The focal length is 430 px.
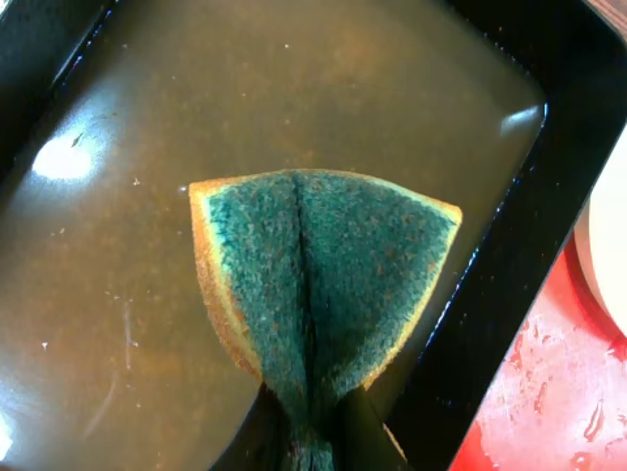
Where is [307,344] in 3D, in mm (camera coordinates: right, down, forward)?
(-1, 21, 80)

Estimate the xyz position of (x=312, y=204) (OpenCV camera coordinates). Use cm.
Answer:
(0.0, -0.6, 8.6)

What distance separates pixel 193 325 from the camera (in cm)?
16.1

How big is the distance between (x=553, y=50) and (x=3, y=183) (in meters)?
0.213

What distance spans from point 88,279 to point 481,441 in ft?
0.608

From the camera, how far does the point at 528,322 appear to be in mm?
201

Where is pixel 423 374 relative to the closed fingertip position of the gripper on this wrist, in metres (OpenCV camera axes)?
(0.047, 0.024, 0.082)

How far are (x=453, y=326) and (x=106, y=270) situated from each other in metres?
0.138

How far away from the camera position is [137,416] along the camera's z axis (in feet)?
0.517

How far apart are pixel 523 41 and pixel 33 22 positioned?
0.582ft

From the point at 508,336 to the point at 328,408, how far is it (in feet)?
0.338

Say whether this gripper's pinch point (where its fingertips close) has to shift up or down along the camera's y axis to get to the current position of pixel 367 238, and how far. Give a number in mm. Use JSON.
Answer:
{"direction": "up", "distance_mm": 33}

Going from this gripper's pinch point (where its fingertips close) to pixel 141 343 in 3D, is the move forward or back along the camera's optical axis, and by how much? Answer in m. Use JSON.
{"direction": "forward", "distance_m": 0.062}

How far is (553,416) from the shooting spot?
0.684 ft

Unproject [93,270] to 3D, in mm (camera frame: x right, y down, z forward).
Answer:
(-79, 12, 151)

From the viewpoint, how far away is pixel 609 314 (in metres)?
0.208

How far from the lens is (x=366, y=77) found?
0.174 metres

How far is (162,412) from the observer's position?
0.160 meters

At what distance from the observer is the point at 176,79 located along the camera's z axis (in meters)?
0.155

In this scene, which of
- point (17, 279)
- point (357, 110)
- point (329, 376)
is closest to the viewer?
point (329, 376)

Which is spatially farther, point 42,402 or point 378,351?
point 42,402

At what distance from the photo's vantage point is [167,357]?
0.159 meters

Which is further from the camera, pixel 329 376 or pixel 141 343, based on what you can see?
pixel 141 343

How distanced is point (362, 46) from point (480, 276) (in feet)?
0.353

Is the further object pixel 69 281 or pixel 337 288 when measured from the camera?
pixel 69 281

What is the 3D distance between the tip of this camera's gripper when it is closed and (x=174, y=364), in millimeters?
84

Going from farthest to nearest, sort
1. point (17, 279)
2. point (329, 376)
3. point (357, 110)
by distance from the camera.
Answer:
point (357, 110)
point (17, 279)
point (329, 376)
